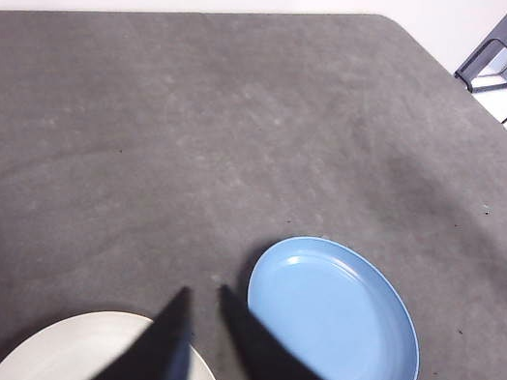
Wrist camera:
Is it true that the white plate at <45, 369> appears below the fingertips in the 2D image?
Yes.
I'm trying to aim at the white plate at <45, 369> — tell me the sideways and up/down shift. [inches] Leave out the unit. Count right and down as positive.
(-5.4, 7.8)
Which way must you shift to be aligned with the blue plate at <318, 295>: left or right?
right
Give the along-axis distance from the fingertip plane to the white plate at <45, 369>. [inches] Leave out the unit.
7.5
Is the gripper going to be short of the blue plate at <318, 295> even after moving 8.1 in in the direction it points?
Yes.
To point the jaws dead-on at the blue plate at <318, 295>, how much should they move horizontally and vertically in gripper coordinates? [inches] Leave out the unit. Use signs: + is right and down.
(5.0, 8.4)
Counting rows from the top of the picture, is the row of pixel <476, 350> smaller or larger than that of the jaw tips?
Larger.
